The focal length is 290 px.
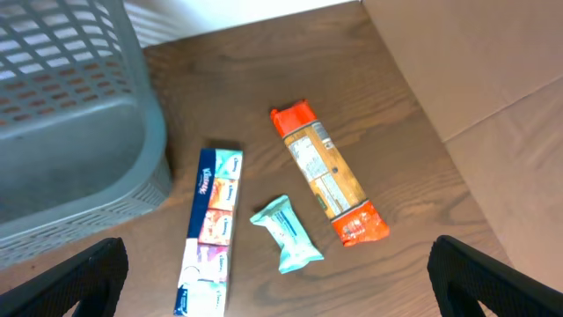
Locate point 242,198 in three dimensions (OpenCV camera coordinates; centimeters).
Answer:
(-6.8, 7.8, 53.6)

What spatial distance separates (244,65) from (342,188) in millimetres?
338

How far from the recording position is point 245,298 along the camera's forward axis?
0.48 m

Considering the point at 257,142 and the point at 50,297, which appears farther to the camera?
the point at 257,142

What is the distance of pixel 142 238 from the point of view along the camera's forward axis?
49.4 centimetres

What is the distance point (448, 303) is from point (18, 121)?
648 mm

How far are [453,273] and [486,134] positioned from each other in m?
0.56

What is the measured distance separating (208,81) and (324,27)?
12.21 inches

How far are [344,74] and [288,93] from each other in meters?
0.14

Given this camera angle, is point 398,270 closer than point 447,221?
Yes

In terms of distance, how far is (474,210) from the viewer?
58.3cm

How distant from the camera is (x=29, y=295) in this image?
60 millimetres

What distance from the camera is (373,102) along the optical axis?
63.6 cm

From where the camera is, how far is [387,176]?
0.58 m

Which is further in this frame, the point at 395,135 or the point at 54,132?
the point at 395,135

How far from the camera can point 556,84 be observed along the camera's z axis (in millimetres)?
400

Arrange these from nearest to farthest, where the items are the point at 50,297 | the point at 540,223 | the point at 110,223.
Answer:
the point at 50,297 → the point at 110,223 → the point at 540,223

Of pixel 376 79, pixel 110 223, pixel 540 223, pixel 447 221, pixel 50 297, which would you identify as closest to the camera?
pixel 50 297

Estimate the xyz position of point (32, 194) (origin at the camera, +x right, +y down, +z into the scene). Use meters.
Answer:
(-0.409, 0.062, 0.469)

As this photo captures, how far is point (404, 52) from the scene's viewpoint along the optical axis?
649 mm

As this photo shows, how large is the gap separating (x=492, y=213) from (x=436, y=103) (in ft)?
0.81

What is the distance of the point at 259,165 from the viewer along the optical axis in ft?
1.84

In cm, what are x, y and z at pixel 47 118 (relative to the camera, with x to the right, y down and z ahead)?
(-41.4, -6.9, 50.5)
